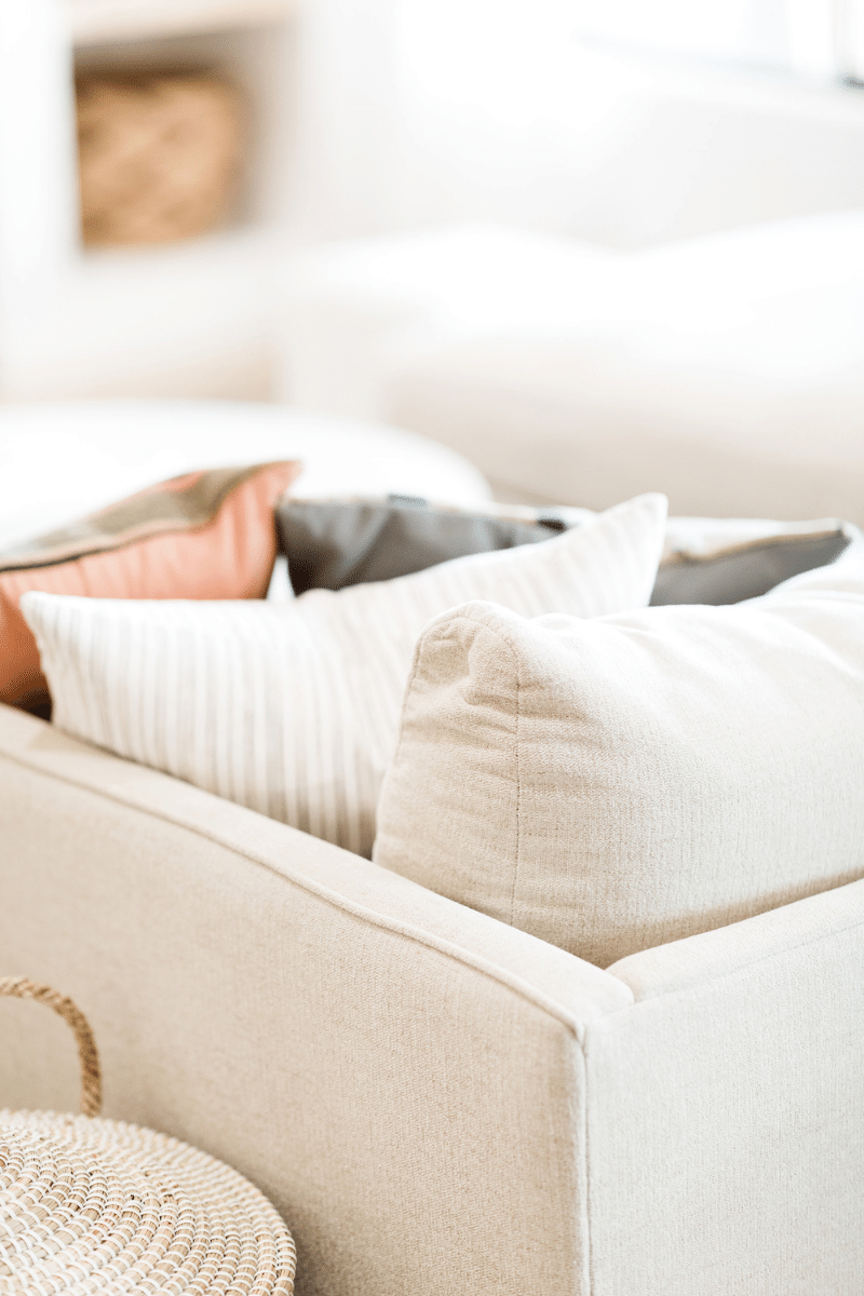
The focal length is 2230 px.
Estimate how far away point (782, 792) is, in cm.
169.9
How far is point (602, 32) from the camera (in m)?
3.511
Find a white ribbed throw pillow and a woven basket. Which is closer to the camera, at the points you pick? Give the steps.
White ribbed throw pillow: pixel (307, 666), depth ≈ 185.3 cm
Woven basket: pixel (156, 156), depth ≈ 372.6 cm
Compare the depths: 185.3 < 372.6
Answer: white ribbed throw pillow
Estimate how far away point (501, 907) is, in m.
1.707
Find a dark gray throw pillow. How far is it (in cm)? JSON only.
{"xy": [505, 526], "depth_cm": 196.8}
